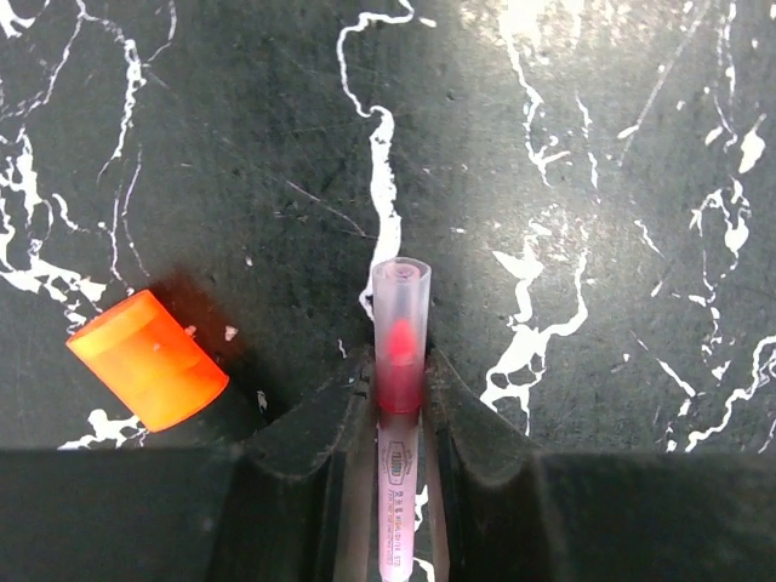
Q: Before I do anything, I need to know how wide the cap seen at (135, 348) is. Use metres.
A: 0.034 m.
Q: How far away from the viewer does the pink pen seen at (399, 273) sit? Use metres.
A: 0.131 m.
Q: What's the distance from my viewpoint to the cap seen at (135, 348)? Use metres.
A: 0.130 m.
